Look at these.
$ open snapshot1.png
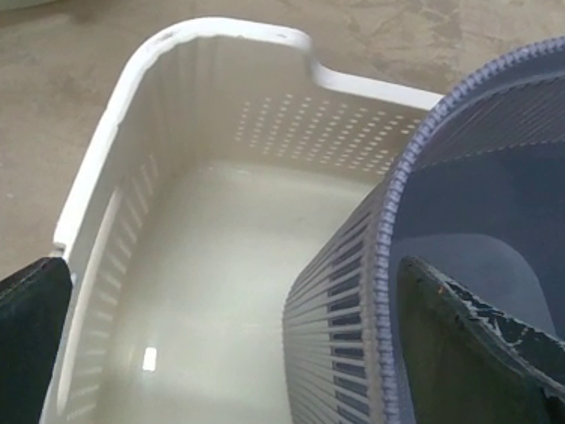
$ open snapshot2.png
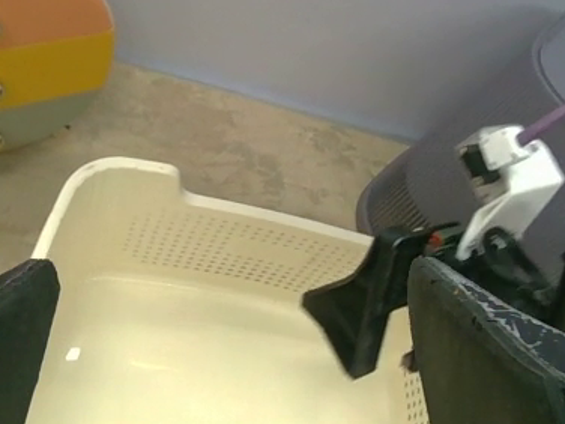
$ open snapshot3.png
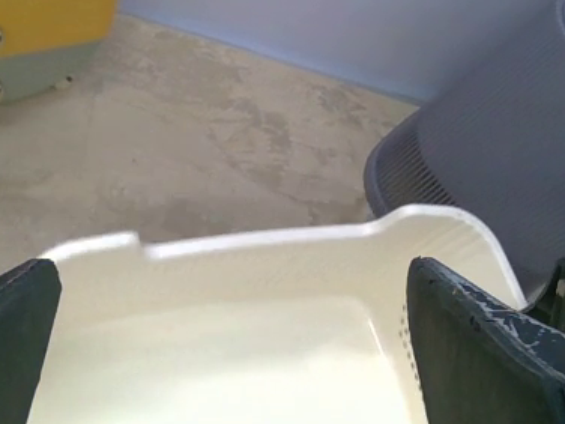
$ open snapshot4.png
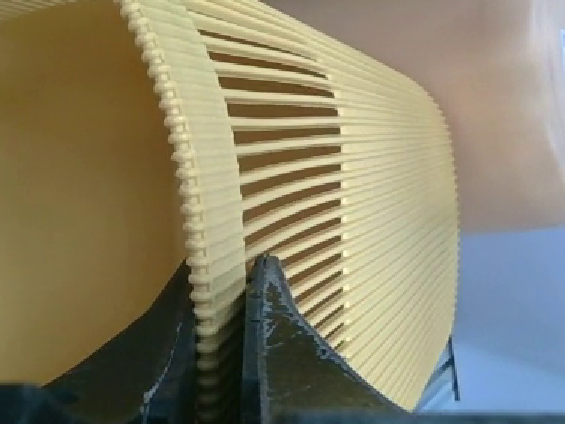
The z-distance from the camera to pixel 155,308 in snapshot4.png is 10.9 cm.
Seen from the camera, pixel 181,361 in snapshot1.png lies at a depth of 44.9 cm.
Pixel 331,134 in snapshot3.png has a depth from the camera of 76.6 cm.
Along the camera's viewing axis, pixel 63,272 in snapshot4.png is 23.2 cm out.
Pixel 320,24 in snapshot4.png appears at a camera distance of 44.4 cm.
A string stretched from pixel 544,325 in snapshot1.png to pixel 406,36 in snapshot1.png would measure 24.8 cm.
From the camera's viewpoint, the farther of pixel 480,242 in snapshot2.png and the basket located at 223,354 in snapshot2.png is the basket located at 223,354 in snapshot2.png.
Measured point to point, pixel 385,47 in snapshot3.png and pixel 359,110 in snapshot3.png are 8.2 cm apart.
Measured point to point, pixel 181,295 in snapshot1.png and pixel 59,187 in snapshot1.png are 11.7 cm apart.
